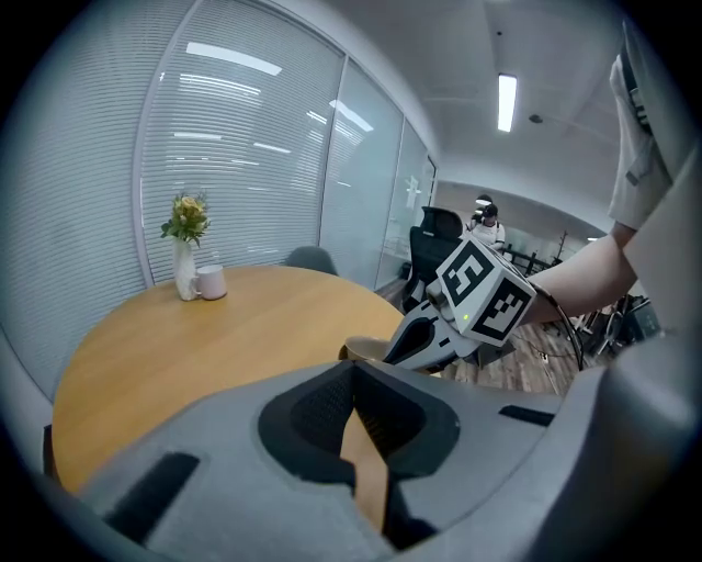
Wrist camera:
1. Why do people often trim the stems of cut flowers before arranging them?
A fresh cut helps the stems take up water, so the flowers last longer.
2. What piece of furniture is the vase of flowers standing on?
The vase of flowers is standing on a round wooden table.
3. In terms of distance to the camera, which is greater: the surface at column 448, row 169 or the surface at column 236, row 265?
the surface at column 448, row 169
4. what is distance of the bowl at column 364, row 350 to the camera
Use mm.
303mm
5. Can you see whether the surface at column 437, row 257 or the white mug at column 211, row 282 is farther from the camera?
the surface at column 437, row 257
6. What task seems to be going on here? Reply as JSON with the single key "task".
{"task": "using hand-held grippers to handle a tan, bowl-like object at the edge of a table"}
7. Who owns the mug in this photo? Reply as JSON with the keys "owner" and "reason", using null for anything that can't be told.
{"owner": null, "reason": "The photo doesn't show who the mug belongs to."}
